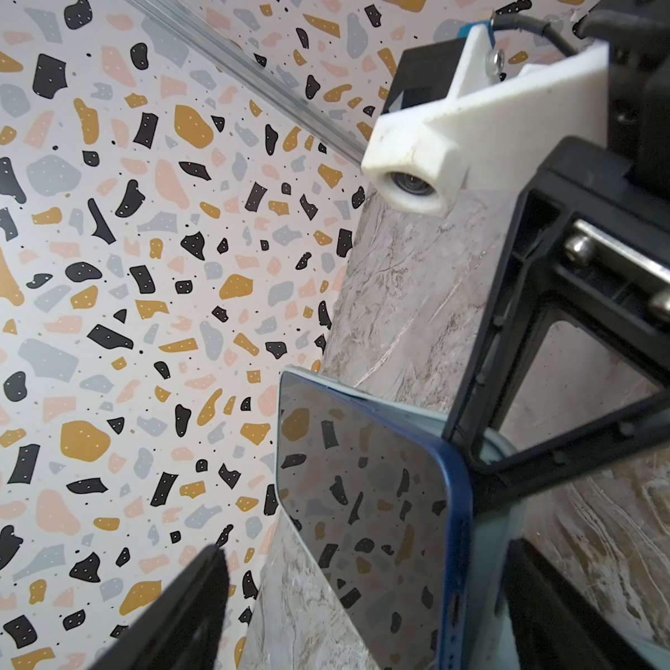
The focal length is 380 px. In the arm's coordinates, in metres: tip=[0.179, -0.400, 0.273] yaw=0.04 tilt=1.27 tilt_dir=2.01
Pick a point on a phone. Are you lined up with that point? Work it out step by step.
Phone: pixel (346, 503)
Spot straight below the gripper: (409, 576)
Gap right in the picture ≈ -0.026 m
Gap up in the picture ≈ 0.023 m
Picture right, in the arm's axes = (cos(yaw), sin(yaw)) = (cos(0.04), sin(0.04)) = (0.999, 0.040)
Picture up, in the arm's axes = (-sin(yaw), cos(yaw)) = (-0.040, 0.999)
Move = gap right · picture right + gap up · picture up = -0.026 · (0.999, 0.040) + 0.023 · (-0.040, 0.999) = (-0.027, 0.022) m
New position = tip + move = (0.179, -0.400) + (-0.027, 0.022) = (0.152, -0.378) m
Distance to move = √((-0.027)² + 0.022²) = 0.035 m
Lined up (within 0.02 m)? 0.035 ≥ 0.02, so no
